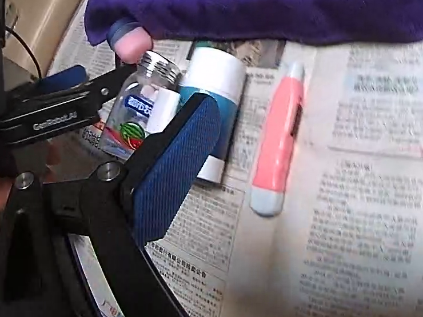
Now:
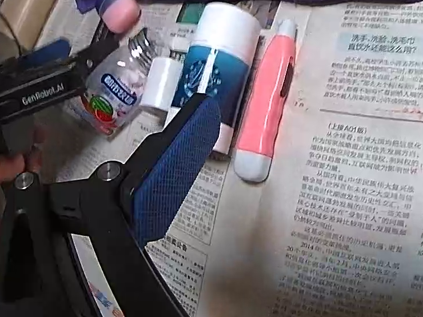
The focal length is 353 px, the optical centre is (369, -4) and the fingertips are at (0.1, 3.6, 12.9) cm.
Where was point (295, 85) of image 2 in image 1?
[304, 124]
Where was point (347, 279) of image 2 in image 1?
[356, 303]
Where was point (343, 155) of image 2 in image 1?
[351, 191]
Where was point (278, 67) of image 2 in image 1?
[287, 107]
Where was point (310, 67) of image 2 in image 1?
[318, 107]
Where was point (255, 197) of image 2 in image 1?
[269, 229]
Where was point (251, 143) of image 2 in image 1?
[264, 180]
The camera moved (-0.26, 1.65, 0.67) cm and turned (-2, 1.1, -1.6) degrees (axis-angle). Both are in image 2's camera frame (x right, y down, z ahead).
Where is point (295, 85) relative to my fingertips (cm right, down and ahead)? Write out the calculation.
Same point in image 1: (304, 124)
Lens distortion: too large to triangulate
Depth by eye ≈ 17.7 cm
Right of the camera ≈ -3.9 cm
Down from the camera ≈ 4.6 cm
From the fingertips = (right, down, depth) - fingertips = (-3.9, 4.6, 17.7) - (0.1, 3.6, 12.9) = (-4.0, 1.0, 4.8) cm
Between the fingers? no
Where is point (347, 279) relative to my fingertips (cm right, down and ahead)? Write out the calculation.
Same point in image 1: (356, 303)
Lens distortion: too large to triangulate
Depth by eye ≈ 11.5 cm
Right of the camera ≈ -1.0 cm
Down from the camera ≈ 12.1 cm
From the fingertips = (right, down, depth) - fingertips = (-1.0, 12.1, 11.5) - (0.1, 3.6, 12.9) = (-1.1, 8.5, -1.4) cm
Between the fingers? no
